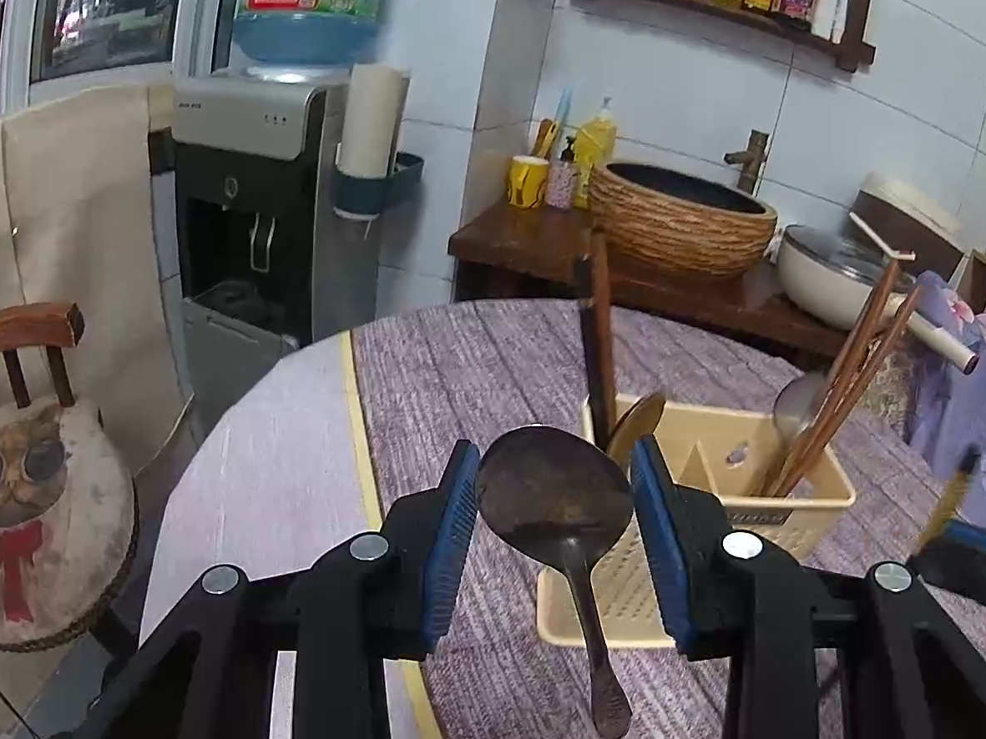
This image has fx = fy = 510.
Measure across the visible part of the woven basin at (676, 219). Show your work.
Physical size ≈ 33.9 cm
Opposite edges: (589, 194), (765, 248)
Size in the image = √((765 − 589)² + (248 − 194)²) = 184 px
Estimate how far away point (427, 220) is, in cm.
95.0
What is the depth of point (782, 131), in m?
1.101
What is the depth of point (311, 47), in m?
0.658
